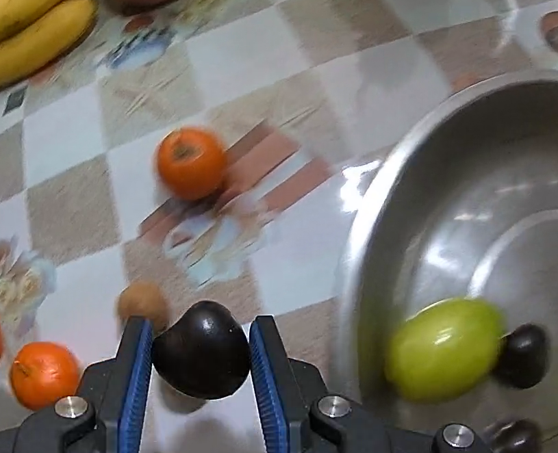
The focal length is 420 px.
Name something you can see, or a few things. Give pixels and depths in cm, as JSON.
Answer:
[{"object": "dark fruit", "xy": [203, 351], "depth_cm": 10.9}]

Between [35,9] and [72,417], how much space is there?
295 mm

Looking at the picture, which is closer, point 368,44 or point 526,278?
point 526,278

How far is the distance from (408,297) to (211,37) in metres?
0.192

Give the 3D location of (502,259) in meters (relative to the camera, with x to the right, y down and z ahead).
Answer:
(0.107, 0.015, 0.179)

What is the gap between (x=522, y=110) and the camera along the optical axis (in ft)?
0.575

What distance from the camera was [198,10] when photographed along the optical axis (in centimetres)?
25.8

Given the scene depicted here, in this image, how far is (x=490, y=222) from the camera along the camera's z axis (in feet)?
0.603

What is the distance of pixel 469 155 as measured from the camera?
0.183 meters

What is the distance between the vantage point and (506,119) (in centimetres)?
17.7

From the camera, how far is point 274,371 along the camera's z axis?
93mm

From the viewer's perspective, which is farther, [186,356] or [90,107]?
[90,107]

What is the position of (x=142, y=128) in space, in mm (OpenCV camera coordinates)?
(-80, -58, 235)

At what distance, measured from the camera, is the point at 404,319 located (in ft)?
0.572

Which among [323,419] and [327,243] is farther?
[327,243]

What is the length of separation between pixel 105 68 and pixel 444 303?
25.2cm

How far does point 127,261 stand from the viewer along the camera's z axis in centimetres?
21.2

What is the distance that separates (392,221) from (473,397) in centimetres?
8.7
